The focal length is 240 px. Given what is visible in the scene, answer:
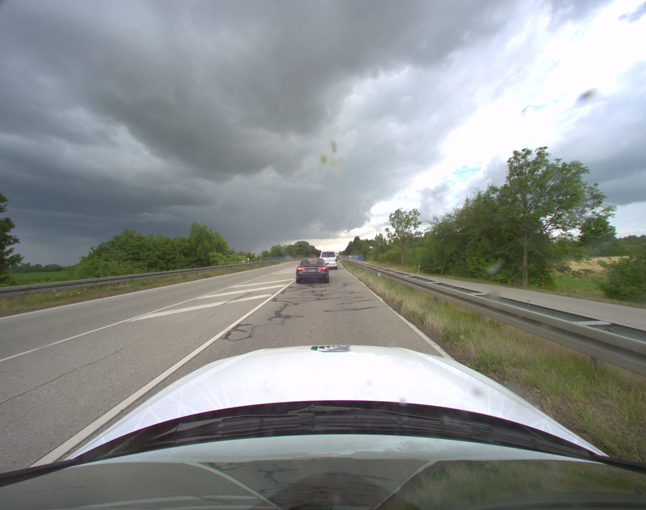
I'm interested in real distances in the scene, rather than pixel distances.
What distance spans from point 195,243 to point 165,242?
2451mm

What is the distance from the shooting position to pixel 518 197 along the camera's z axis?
10.3m

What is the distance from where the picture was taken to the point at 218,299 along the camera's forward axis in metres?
8.72

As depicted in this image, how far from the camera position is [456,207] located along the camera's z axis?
14856 mm

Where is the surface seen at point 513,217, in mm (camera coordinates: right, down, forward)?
(8244, -1592, 10705)

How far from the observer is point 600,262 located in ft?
26.0

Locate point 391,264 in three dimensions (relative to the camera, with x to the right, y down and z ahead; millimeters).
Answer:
(7877, 1363, 29631)

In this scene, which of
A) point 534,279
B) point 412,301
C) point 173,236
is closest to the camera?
point 412,301

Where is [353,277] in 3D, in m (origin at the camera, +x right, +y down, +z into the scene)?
(1.71, 1.56, 15.95)

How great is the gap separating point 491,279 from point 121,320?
49.8 feet

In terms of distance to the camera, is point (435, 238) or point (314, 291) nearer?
point (314, 291)

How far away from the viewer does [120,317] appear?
20.7ft

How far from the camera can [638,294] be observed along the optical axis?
6950 mm

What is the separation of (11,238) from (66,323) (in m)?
16.4

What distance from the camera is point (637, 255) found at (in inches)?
295

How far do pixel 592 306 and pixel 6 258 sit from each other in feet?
89.8

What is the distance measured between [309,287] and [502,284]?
917 cm

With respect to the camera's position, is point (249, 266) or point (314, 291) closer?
point (314, 291)

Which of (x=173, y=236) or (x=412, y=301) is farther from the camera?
(x=173, y=236)

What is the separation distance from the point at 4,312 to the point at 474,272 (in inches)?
756

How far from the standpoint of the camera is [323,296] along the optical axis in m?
8.89

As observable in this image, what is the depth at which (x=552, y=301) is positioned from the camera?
23.8 feet

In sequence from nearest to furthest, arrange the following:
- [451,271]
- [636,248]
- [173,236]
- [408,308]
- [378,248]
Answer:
[408,308]
[636,248]
[451,271]
[173,236]
[378,248]
